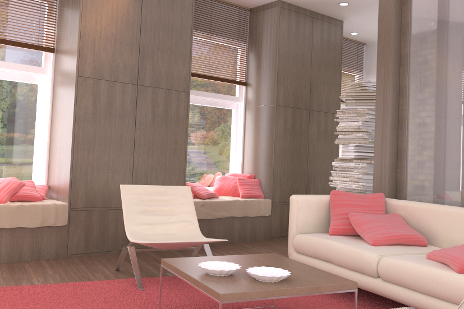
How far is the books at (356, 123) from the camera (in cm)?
612.3
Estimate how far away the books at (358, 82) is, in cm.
613.5
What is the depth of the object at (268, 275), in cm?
272.9
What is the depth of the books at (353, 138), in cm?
614.8
